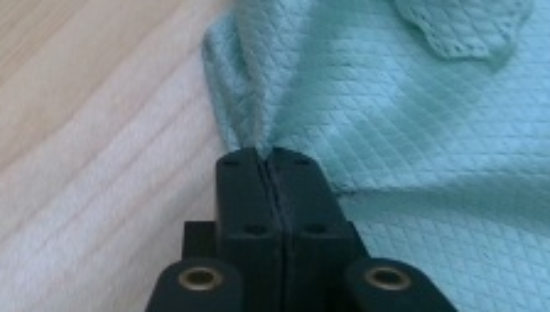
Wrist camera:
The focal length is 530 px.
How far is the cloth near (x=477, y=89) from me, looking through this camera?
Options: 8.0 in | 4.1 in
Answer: 4.1 in
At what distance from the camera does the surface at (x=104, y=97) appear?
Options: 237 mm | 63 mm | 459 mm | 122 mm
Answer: 122 mm
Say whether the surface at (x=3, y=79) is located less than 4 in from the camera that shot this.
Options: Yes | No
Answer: No
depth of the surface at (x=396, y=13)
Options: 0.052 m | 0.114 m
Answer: 0.114 m
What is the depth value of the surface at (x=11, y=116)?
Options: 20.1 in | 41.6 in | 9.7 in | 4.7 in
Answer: 4.7 in
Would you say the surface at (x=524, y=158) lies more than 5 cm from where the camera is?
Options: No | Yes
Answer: Yes
